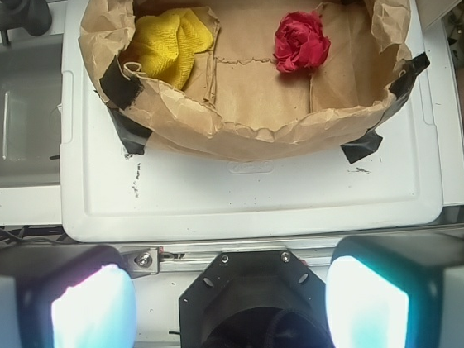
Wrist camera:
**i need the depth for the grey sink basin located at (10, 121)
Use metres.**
I'd say 0.325 metres.

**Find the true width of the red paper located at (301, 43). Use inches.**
roughly 1.9 inches

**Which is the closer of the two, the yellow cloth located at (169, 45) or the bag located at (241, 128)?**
The bag, I think.

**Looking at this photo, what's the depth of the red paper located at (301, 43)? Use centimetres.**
Maybe 25.7 centimetres.

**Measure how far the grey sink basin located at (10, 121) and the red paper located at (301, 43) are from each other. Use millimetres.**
I'd say 353 millimetres.

